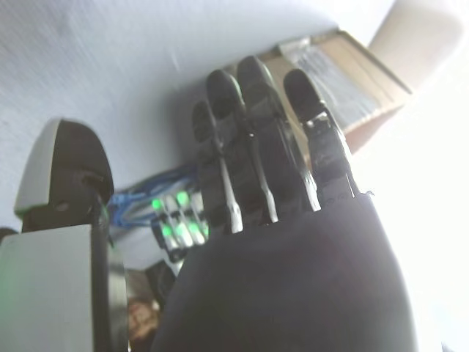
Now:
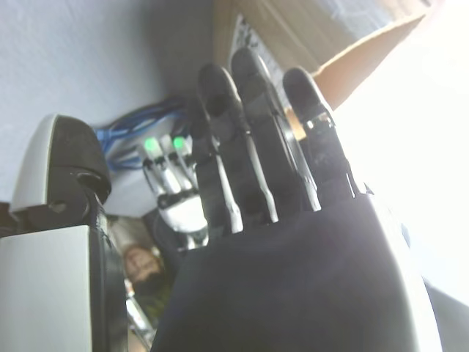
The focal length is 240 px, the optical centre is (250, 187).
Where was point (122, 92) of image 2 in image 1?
[143, 161]
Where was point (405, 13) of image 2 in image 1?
[390, 100]
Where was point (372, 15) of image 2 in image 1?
[361, 103]
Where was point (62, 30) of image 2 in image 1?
[101, 118]
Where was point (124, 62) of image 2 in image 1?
[148, 139]
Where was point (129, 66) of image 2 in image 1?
[152, 142]
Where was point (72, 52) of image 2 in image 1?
[106, 133]
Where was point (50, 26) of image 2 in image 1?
[91, 115]
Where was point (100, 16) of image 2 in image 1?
[133, 107]
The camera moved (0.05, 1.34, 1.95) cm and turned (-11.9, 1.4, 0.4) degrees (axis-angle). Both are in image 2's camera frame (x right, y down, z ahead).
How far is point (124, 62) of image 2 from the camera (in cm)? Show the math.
In image 1: (148, 139)
Lens distortion: small
Without the rotation = (148, 139) rotated by (11.9, -1.4, -0.4) degrees = (133, 84)
Parallax in y = 84 - 62 = 22 px
Pixels from centre = 84 - 187 = -103 px
Depth = (focal length * move down - pixels from centre * move ahead) / parallax = (240 * 1.34 - (-103) * 1.95) / 22 = (321.6 - (-200.85)) / 22 = 522.45 / 22 = 23.7 cm
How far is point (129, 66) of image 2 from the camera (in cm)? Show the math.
In image 1: (152, 142)
Lens distortion: small
Without the rotation = (152, 142) rotated by (11.9, -1.4, -0.4) degrees = (138, 87)
Parallax in y = 87 - 66 = 21 px
Pixels from centre = 87 - 187 = -100 px
Depth = (focal length * move down - pixels from centre * move ahead) / parallax = (240 * 1.34 - (-100) * 1.95) / 21 = (321.6 - (-195)) / 21 = 516.6 / 21 = 24.6 cm
